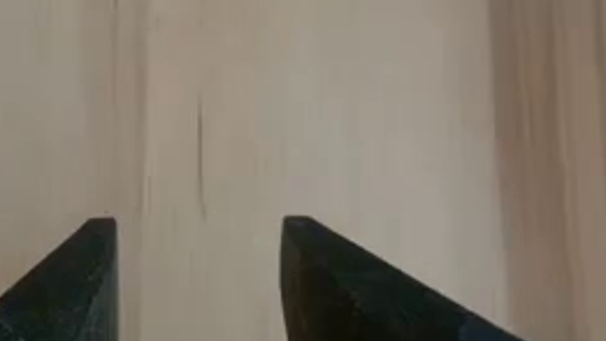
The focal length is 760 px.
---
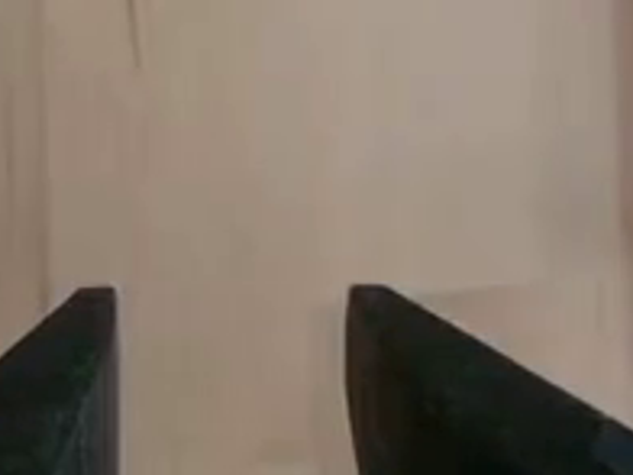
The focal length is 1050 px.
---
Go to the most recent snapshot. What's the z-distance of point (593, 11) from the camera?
20.5cm
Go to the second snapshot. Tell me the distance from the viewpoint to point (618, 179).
21.2cm
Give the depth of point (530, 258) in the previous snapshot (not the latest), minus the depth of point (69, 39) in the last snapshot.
8.3cm
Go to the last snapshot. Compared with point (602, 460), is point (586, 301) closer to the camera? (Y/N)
N
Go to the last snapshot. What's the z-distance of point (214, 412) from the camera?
17.4cm
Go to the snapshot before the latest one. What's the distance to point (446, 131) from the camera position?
22.4cm
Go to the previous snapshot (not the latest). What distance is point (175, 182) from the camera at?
17.2cm
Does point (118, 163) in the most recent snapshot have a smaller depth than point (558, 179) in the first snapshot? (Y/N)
Y
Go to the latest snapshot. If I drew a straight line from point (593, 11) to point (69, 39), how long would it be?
10.3cm
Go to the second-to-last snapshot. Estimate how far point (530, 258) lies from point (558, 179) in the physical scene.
2.7cm
